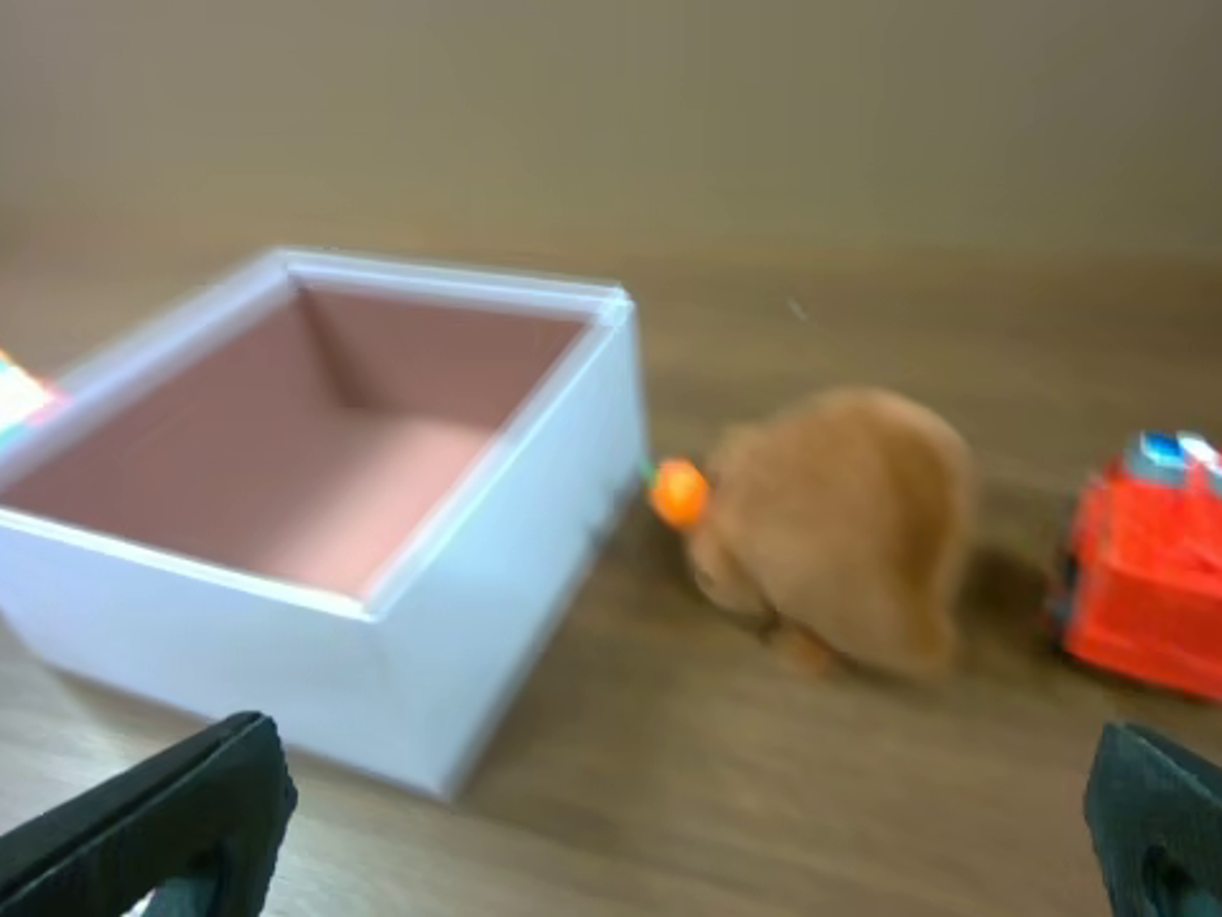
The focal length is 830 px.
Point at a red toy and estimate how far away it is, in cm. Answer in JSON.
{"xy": [1167, 612], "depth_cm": 25.4}
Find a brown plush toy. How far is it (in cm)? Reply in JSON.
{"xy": [828, 533], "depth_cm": 27.4}
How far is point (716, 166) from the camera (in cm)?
60.3
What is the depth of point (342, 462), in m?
0.417
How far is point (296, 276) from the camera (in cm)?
40.1
